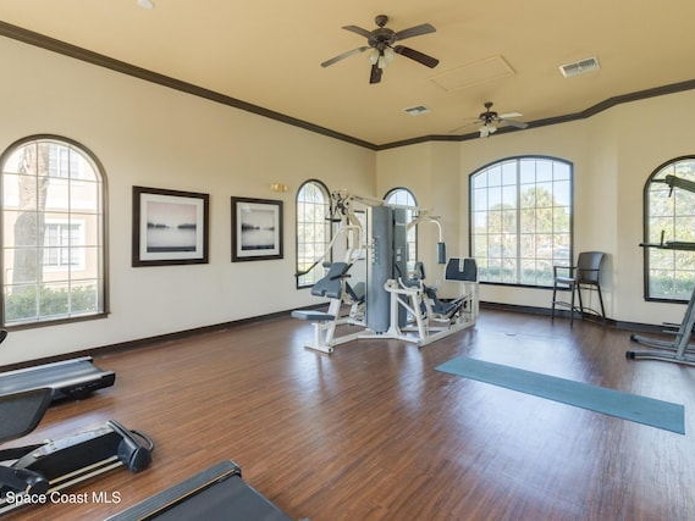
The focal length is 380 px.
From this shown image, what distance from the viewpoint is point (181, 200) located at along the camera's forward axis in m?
5.31

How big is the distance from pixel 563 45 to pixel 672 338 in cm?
425

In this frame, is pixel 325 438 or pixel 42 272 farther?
pixel 42 272

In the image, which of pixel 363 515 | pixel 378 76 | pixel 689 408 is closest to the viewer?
pixel 363 515

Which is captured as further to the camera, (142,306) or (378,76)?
(142,306)

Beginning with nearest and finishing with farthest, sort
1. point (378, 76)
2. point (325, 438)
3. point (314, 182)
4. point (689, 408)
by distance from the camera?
point (325, 438)
point (689, 408)
point (378, 76)
point (314, 182)

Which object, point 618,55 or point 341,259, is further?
point 341,259

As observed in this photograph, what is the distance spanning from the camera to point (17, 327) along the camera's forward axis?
13.1 ft

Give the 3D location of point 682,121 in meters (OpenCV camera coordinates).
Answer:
(4.72, -1.96, 5.36)

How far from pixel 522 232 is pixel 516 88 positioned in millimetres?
2868

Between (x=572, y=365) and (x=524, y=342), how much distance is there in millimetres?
966

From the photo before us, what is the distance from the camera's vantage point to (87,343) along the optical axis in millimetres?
4493

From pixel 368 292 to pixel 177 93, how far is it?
12.6 feet

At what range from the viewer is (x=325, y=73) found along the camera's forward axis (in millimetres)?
5016

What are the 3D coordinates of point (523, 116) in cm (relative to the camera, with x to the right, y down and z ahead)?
(312, -255, 674)

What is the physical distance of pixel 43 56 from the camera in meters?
4.16

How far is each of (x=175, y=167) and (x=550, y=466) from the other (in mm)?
5294

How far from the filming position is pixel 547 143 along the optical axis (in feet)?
22.9

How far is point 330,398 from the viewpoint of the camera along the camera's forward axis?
3365mm

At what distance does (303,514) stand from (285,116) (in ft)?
20.1

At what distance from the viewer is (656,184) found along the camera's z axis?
5621 mm

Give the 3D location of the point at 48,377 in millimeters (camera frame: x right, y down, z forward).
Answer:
(-2620, 1027, 3338)

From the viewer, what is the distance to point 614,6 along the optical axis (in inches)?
141
